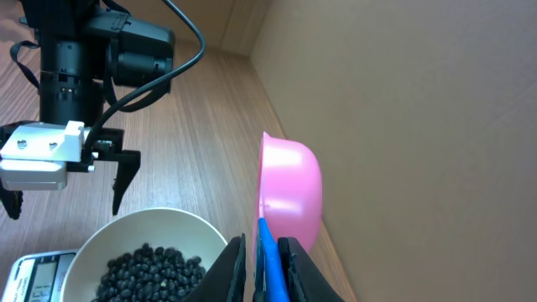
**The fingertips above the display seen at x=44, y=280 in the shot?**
Yes.

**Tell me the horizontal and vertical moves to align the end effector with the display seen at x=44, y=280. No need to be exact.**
Left by 255 millimetres / down by 193 millimetres.

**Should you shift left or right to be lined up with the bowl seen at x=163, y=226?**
Left.

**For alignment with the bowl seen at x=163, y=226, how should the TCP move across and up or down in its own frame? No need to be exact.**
Left by 132 millimetres / down by 160 millimetres.

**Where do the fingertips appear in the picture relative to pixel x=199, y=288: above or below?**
Above.

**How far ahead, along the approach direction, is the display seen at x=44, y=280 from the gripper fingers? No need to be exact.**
Approx. 145 millimetres.

